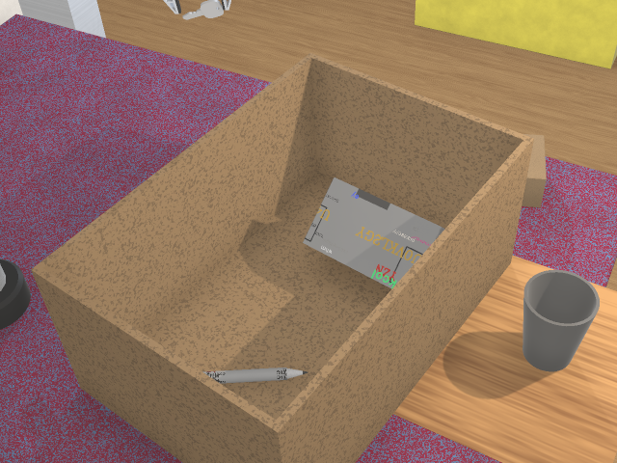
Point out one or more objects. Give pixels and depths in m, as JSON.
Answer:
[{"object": "box", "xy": [369, 233], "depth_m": 0.824}, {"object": "key", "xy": [206, 10], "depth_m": 0.945}]

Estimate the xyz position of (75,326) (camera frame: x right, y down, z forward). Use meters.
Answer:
(-0.195, 0.080, 0.696)

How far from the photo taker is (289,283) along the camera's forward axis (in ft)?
2.883

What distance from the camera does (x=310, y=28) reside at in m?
2.863

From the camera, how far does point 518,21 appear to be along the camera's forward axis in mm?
2650

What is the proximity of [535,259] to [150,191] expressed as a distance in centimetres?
41.6

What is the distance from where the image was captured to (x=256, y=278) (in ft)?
2.906

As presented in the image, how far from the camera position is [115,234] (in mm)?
737

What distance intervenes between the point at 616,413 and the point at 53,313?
1.671 ft

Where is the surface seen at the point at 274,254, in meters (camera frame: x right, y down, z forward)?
(-0.038, 0.025, 0.909)

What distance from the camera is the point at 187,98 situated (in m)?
1.126

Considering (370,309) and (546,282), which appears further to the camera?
(370,309)

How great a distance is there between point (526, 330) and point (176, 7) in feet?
1.705

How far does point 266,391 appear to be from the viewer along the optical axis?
0.784 m

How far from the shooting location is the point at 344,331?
830 millimetres

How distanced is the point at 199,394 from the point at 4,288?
0.336m

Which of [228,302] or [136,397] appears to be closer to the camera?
[136,397]

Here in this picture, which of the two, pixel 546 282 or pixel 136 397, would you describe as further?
pixel 546 282
